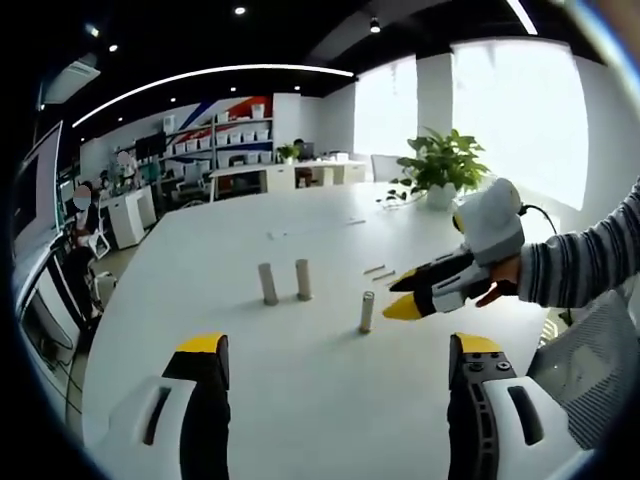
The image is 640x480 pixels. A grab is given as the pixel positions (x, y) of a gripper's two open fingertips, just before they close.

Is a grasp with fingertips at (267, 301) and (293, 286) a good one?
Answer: No

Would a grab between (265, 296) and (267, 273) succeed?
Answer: Yes

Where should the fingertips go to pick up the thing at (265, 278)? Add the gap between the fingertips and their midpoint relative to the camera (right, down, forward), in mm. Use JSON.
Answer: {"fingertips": [[255, 292], [280, 276]], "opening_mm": 53, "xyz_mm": [-97, 60, 304]}

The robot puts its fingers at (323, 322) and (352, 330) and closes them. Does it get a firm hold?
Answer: No

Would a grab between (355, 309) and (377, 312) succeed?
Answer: Yes

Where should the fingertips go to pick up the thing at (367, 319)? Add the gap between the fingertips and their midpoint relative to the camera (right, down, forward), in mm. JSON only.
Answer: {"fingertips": [[353, 325], [378, 301]], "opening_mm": 56, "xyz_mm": [42, 86, 254]}

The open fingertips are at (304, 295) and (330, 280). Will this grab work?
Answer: No

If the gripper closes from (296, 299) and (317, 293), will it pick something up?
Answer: No

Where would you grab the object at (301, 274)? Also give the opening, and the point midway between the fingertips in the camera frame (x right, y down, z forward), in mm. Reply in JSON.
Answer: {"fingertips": [[290, 280], [316, 278]], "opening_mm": 40, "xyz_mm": [-45, 54, 318]}

